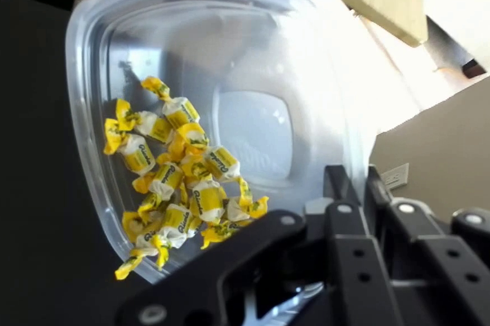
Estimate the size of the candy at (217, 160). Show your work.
Real size ≈ 2.0 cm
Edges: (207, 149), (234, 178)
Apparent size = √((234 - 207)² + (178 - 149)²) = 40 px
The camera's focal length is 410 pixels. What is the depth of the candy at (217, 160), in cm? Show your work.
Depth = focal length × real size / apparent size = 410 × 2.0 / 40 = 20.5 cm
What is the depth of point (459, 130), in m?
1.132
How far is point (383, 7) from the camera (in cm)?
54.2
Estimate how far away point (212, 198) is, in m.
0.199
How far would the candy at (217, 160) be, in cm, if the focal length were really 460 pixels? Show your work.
Depth = focal length × real size / apparent size = 460 × 2.0 / 40 = 23.0 cm
